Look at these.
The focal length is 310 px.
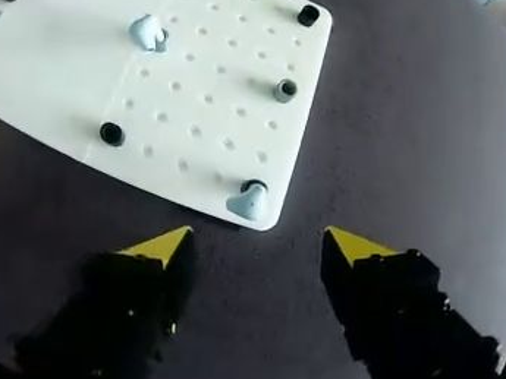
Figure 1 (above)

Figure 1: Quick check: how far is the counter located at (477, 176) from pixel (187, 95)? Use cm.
26 cm

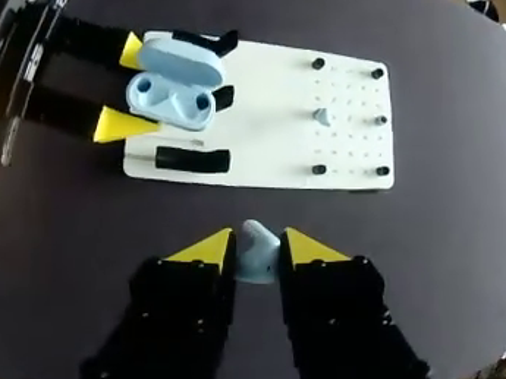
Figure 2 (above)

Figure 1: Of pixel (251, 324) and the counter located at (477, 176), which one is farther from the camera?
the counter located at (477, 176)

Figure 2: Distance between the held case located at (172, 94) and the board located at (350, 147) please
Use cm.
23 cm

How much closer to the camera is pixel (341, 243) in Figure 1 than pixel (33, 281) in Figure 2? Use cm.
17 cm

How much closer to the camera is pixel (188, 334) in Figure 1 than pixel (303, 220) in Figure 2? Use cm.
16 cm

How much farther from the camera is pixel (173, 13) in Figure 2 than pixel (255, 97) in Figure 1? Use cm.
13 cm

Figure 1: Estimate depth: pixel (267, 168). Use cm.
18 cm

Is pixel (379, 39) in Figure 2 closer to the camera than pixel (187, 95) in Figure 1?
no

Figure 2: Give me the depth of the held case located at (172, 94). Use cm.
16 cm

